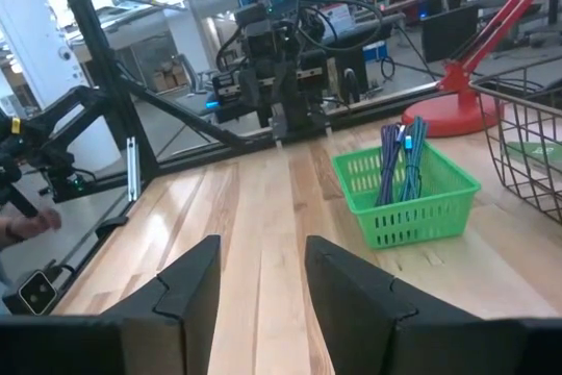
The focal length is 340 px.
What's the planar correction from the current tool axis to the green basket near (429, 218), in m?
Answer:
right by 0.173, down by 0.079
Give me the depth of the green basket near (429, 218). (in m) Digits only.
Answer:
0.312
